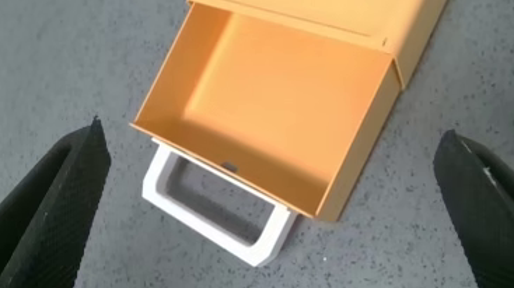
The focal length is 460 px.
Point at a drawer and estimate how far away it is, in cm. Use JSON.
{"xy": [268, 104], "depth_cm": 42.7}
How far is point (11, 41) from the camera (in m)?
0.640
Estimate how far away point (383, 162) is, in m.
0.375
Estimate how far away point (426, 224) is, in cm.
34.9
